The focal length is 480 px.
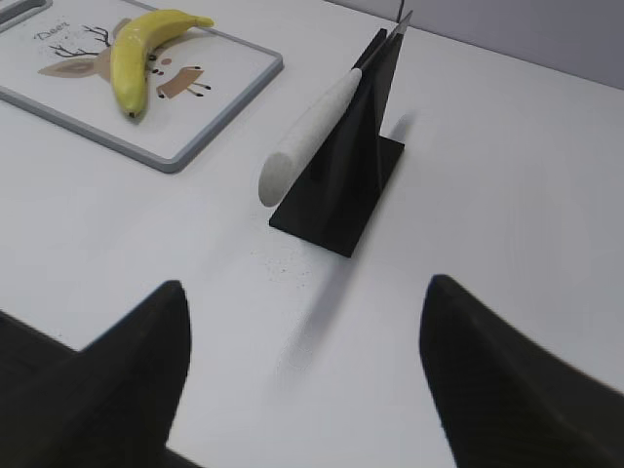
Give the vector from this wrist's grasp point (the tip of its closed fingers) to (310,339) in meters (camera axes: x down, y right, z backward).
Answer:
(0.067, -0.002, -0.238)

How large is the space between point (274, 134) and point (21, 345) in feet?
0.950

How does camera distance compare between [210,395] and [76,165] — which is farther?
[76,165]

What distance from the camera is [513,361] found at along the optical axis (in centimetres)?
8.1

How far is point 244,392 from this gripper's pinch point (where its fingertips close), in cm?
23.5

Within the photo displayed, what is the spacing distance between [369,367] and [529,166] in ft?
0.943

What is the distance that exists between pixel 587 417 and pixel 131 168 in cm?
44.4

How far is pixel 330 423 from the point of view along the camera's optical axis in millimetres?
323

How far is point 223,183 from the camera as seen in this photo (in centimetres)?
45.0

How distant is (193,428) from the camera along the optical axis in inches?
12.38

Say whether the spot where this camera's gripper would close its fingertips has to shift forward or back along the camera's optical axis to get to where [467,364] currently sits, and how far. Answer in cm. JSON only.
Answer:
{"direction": "back", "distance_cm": 2.7}

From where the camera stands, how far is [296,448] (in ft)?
1.022

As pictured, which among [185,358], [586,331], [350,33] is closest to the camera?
[185,358]

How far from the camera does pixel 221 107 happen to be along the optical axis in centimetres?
50.7

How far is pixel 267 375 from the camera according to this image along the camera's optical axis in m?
0.339

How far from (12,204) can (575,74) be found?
0.651 m

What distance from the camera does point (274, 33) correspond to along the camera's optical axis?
0.614 m

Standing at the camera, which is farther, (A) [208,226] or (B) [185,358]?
(A) [208,226]

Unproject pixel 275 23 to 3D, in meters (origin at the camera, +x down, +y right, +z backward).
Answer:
(-0.252, -0.051, -0.629)

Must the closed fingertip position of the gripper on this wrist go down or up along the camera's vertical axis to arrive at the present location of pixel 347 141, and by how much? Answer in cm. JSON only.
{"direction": "up", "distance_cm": 8.2}

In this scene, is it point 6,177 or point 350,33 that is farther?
point 350,33

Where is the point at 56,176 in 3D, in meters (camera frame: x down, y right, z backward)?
(-0.035, -0.233, -0.436)

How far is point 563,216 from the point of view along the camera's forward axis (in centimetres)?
45.9

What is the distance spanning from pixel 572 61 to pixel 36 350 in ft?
2.149

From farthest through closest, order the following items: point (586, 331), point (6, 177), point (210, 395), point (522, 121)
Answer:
point (522, 121), point (6, 177), point (586, 331), point (210, 395)

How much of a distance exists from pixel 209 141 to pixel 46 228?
166 mm

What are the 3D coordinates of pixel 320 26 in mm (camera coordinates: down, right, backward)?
(-250, 8, -633)
